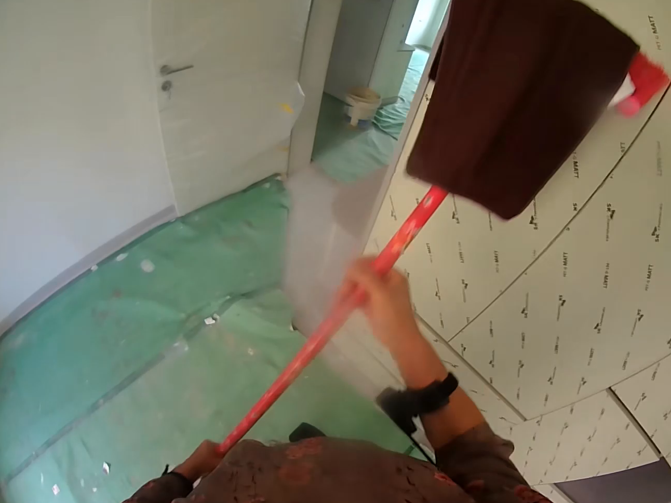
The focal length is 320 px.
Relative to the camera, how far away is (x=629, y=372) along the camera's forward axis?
426mm

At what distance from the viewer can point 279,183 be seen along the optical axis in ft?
7.33

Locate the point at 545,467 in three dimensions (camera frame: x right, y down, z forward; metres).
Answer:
(0.721, 0.746, 0.735)

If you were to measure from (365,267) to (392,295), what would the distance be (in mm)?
47

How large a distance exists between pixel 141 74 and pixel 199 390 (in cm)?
146.1

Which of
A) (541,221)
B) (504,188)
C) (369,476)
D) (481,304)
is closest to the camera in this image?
(369,476)

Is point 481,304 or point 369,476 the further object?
point 481,304

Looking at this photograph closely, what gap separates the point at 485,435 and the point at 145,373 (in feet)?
5.08

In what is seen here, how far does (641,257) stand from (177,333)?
1762 millimetres

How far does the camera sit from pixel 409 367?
37.4 cm

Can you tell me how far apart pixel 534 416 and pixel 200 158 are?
6.082 ft

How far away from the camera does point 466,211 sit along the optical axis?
2.062 feet

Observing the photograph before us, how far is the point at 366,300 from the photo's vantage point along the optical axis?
0.40m

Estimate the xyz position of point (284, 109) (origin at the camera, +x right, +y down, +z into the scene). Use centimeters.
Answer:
(-29.4, -80.7, 167.9)

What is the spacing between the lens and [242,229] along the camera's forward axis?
1867 mm

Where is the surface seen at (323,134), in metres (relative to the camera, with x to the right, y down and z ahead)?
(-0.108, -0.997, 2.613)

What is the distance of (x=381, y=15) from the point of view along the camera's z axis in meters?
2.24

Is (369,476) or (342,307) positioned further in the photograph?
(342,307)

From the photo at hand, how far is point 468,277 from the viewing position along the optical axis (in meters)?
0.70

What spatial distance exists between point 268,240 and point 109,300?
101.5cm

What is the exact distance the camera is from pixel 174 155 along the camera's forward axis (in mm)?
1444

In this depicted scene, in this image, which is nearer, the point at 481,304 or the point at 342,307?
the point at 342,307

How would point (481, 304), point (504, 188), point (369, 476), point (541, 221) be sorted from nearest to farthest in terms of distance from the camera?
point (369, 476) < point (504, 188) < point (541, 221) < point (481, 304)
